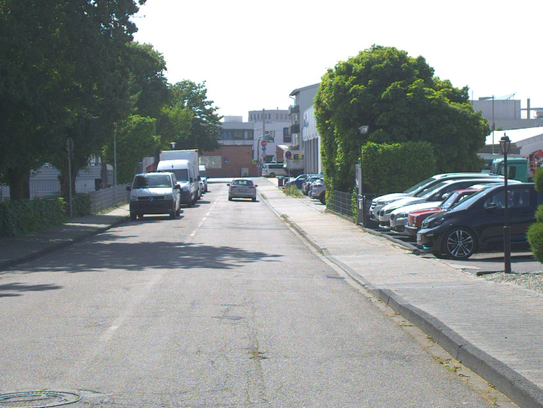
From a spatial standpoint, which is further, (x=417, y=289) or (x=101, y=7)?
(x=101, y=7)

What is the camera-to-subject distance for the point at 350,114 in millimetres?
43500

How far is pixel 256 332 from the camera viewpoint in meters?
12.6

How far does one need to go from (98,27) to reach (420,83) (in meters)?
14.3

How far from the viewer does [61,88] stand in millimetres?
34891

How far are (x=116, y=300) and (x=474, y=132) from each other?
28.8 m

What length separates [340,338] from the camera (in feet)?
39.7

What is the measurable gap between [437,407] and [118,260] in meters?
17.5

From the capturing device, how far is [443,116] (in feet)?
138

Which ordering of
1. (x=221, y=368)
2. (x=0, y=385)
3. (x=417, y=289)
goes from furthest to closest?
(x=417, y=289) > (x=221, y=368) > (x=0, y=385)

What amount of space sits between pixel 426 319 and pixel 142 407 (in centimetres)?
576

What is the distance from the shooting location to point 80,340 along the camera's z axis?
39.0 feet

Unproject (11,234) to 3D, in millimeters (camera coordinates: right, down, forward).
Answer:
(-7510, 862, 34436)

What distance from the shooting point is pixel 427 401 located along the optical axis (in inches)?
333

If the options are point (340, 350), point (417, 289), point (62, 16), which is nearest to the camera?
point (340, 350)

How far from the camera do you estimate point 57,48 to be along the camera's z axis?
103 feet

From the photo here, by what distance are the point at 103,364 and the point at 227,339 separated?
196 centimetres

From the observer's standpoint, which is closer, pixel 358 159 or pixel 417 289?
pixel 417 289

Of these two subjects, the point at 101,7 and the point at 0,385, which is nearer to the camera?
the point at 0,385

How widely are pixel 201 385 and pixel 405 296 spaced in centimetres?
723

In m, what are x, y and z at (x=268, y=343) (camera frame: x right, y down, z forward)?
(-0.03, 1.36, 11.75)

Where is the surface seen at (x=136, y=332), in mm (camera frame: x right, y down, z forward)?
(-1424, 1340, 12524)

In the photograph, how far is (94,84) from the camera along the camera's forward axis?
33.1 metres
